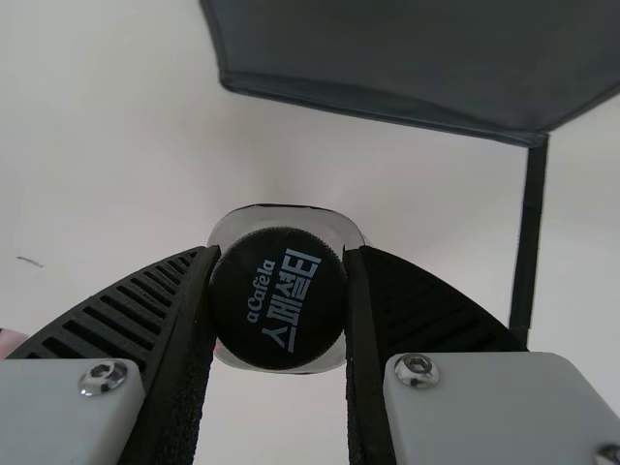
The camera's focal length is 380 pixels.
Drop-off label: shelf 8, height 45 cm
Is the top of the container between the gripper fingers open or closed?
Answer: Closed
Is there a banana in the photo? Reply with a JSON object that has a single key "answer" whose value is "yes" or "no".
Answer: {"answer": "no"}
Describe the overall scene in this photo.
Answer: A gripper with two black ribbed fingers is around a container with a round black cap printed with pale lettering, seen from above. The surface below is pale, and a dark grey item with a black strip running down from its corner is at the top right.
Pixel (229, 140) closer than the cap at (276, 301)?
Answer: nope
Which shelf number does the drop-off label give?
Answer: The drop-off label gives shelf 8.
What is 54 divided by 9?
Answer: 54 divided by 9 is 6.
